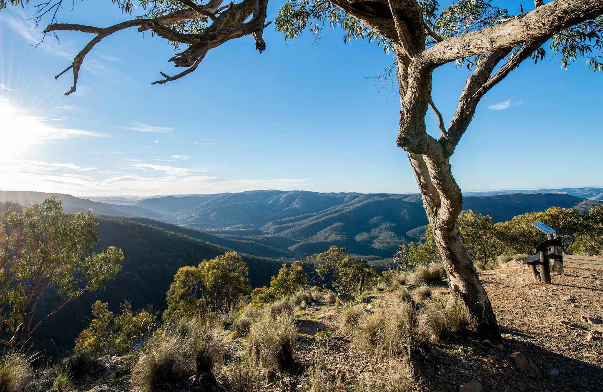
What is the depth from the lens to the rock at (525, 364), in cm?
266.2
